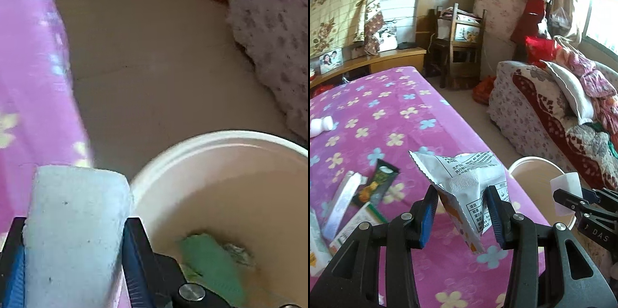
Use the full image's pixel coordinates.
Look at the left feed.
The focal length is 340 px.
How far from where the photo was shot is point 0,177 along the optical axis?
8.44 inches

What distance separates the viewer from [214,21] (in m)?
1.082

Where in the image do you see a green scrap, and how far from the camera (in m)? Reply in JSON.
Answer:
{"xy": [214, 267], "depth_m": 0.467}

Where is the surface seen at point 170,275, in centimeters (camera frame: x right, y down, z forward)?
(0.6, 3.3, 8.9)

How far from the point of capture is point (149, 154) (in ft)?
2.569

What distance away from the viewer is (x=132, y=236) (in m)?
0.100

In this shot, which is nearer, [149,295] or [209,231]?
[149,295]

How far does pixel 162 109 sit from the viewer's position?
0.859m

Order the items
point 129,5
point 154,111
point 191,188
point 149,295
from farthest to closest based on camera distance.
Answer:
1. point 129,5
2. point 154,111
3. point 191,188
4. point 149,295

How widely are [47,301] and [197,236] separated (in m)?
0.424

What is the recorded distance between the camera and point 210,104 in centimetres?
87.0

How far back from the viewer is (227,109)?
0.862 m

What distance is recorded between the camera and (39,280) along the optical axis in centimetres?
9.3

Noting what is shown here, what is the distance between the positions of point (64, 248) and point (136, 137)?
2.359 feet

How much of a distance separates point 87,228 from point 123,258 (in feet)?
0.055

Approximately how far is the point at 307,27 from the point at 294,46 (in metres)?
0.077

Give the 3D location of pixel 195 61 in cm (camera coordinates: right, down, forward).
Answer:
(12.7, -26.3, 96.2)

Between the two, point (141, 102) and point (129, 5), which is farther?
point (129, 5)
